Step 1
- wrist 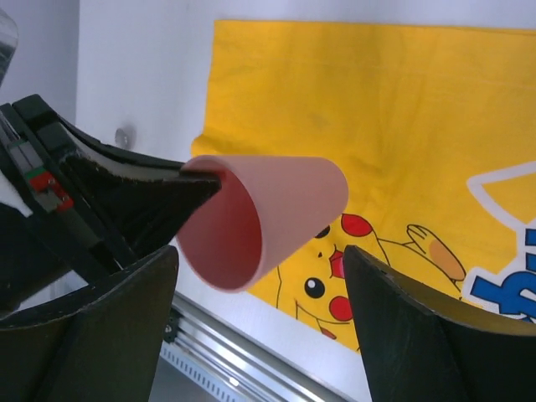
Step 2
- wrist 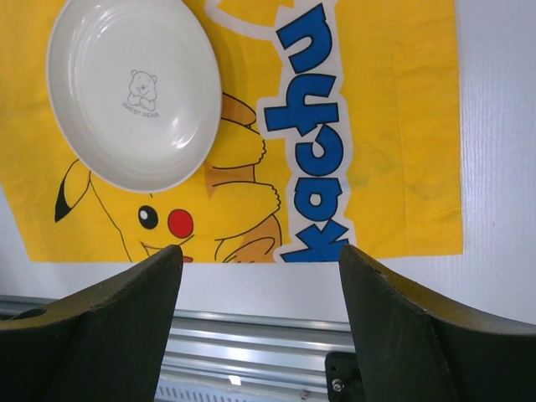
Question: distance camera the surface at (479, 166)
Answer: Maybe 10.5 in.

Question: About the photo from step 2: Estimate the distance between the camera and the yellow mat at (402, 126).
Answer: Somewhere near 10.8 in.

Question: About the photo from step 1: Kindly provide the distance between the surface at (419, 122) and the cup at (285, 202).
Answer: Looks like 8.7 in.

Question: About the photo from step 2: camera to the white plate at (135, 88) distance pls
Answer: 13.2 in from the camera.

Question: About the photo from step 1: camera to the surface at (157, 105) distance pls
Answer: It's about 20.8 in away.

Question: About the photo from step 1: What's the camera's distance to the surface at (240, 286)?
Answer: 8.0 in from the camera.

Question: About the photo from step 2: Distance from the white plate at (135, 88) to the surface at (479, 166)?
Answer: Best guess: 13.0 in.

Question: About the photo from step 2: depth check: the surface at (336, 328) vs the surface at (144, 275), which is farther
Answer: Looks like the surface at (336, 328).

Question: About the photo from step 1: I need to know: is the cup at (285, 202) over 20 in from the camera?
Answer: no

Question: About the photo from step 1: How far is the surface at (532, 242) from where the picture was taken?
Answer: The camera is 12.2 in from the surface at (532, 242).

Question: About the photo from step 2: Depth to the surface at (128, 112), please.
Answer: I'd say 13.6 in.

